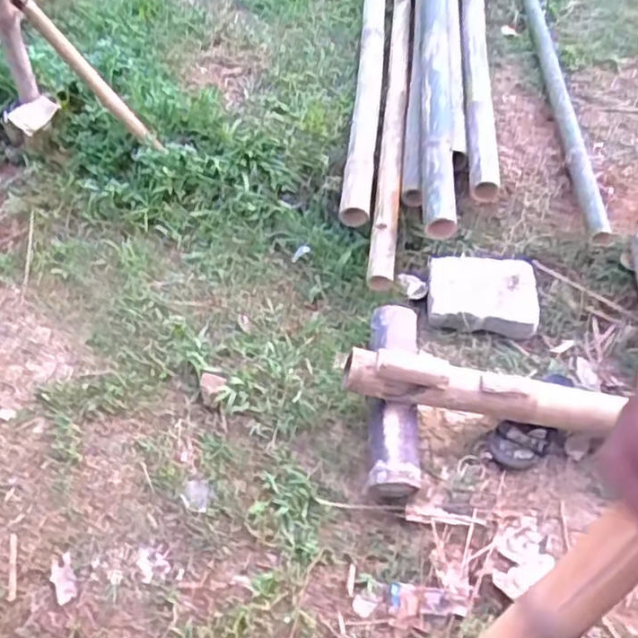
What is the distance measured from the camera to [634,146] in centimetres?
174.1

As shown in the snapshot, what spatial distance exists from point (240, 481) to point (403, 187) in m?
0.841

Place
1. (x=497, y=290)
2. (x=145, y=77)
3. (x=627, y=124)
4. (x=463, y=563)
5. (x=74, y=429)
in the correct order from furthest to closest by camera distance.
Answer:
(x=145, y=77) → (x=627, y=124) → (x=497, y=290) → (x=74, y=429) → (x=463, y=563)

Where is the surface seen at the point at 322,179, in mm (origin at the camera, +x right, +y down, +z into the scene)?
(9, -374, 1814)

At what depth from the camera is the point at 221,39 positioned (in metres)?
2.167

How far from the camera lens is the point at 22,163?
74.85 inches

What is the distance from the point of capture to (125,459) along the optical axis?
55.06 inches

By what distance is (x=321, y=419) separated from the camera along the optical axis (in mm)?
1484

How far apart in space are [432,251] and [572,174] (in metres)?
0.411

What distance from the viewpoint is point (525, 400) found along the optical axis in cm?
137.8

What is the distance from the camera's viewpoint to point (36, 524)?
4.294 feet

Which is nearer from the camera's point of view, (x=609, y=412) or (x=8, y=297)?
(x=609, y=412)

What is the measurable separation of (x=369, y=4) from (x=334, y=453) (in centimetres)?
146.3

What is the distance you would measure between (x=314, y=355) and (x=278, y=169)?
571mm

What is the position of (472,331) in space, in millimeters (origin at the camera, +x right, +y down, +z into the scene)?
(361, 29, 1616)

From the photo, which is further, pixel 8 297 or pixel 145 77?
pixel 145 77

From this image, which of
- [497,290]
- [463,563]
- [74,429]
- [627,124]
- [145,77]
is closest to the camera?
[463,563]

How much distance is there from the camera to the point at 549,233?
1.681 m

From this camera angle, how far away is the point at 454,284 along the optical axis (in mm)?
1602

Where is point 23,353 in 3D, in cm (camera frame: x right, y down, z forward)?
(-67.8, 8.0, 154.9)

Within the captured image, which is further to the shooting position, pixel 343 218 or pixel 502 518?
pixel 343 218

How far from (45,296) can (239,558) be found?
2.655 feet

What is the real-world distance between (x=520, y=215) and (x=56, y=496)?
125.2cm
